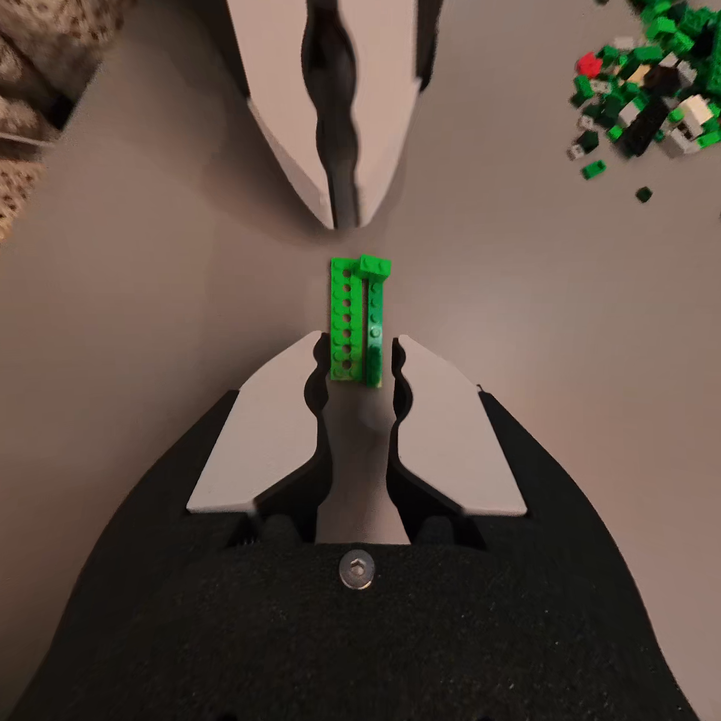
Prompt: I need the actual distance from the spot at pixel (0, 522) to the spot at pixel (374, 43), not the on-screen one. Use m.
Response: 0.23m or so.

Prompt: Relative to the camera, is the spot at pixel (198, 386) farther off than the spot at pixel (513, 97)?
Response: No.

Prompt: What is the distance between the camera and the spot at pixel (374, 43)? Use m.
Response: The spot at pixel (374, 43) sits about 0.11m away.

